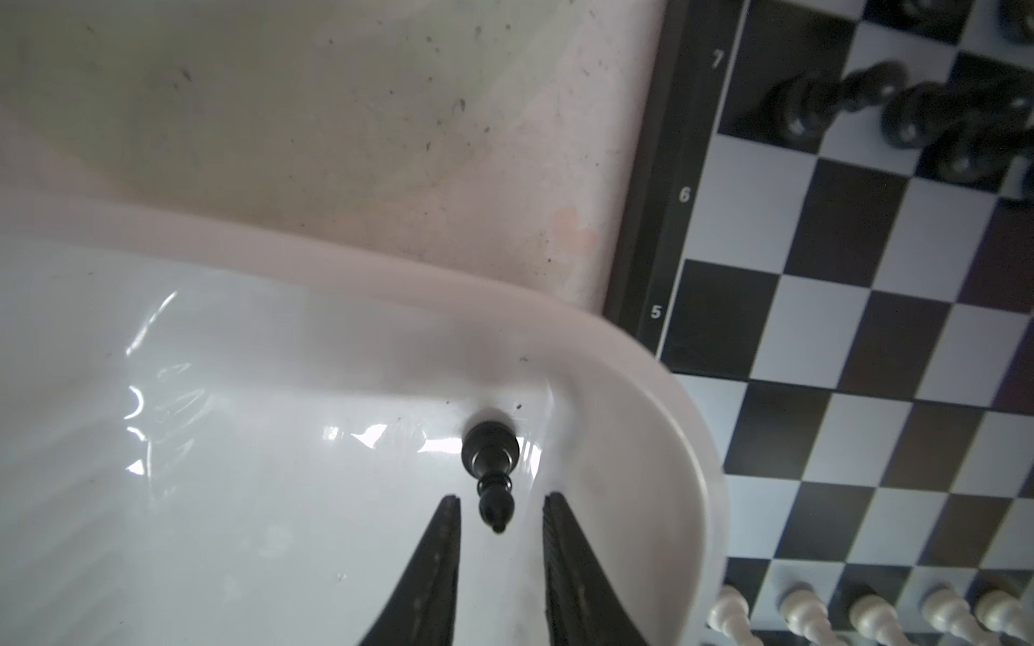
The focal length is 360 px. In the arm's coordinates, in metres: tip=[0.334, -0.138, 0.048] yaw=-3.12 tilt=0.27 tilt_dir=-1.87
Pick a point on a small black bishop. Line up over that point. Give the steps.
Small black bishop: pixel (490, 453)
Spot straight below the gripper: (499, 506)
Offset right in the picture ~ -0.002 m
Offset up in the picture ~ 0.004 m
Picture right, in the arm's axes = (cos(yaw), sin(yaw)) = (cos(-3.12), sin(-3.12)) = (-1.000, -0.022)
Picture up, in the arm's axes = (-sin(yaw), cos(yaw)) = (0.022, -1.000)
Move = offset right * picture right + offset up * picture up = -0.002 * (-1.000, -0.022) + 0.004 * (0.022, -1.000) = (0.002, -0.004) m
New position = tip + move = (0.334, -0.138) + (0.002, -0.004) = (0.336, -0.142) m
Length of the move = sqrt(0.002**2 + (-0.004)**2) = 0.004 m
Lined up to begin with (within 0.02 m)? 0.004 < 0.02, so yes
